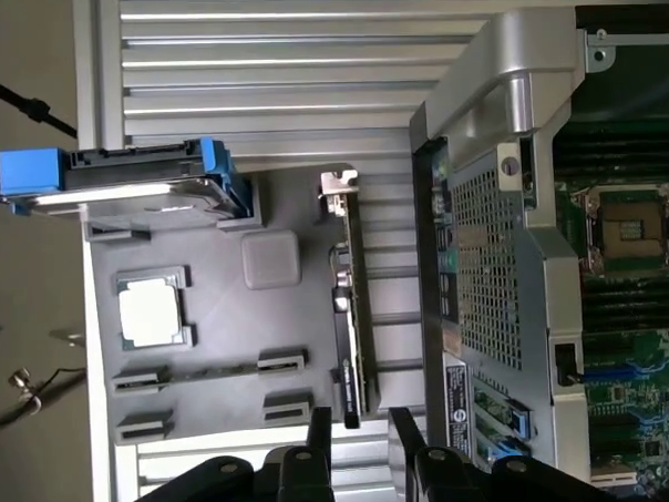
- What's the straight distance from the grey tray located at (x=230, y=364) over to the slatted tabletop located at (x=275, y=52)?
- 0.263 m
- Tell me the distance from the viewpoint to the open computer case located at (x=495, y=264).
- 0.251 m
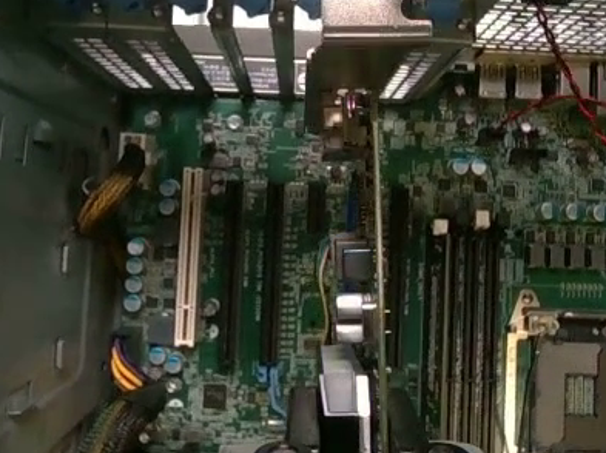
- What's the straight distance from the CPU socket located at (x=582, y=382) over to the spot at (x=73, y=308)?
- 0.246 m
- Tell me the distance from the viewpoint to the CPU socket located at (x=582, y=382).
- 0.308 m
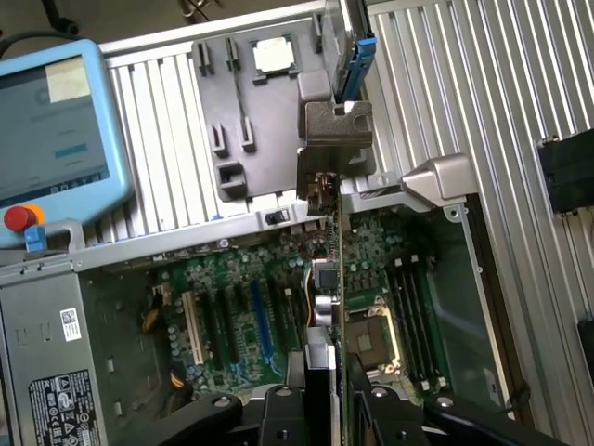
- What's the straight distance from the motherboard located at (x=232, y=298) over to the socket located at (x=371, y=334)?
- 0.174 m
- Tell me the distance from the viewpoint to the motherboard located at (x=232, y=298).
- 0.444 m
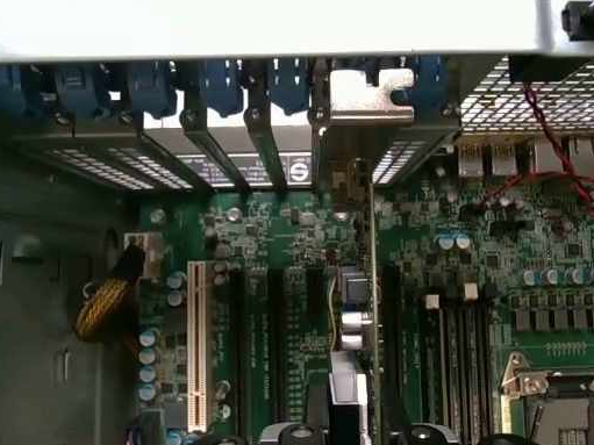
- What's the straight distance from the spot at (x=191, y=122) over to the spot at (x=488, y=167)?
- 0.164 m
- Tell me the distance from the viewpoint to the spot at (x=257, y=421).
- 0.240 m
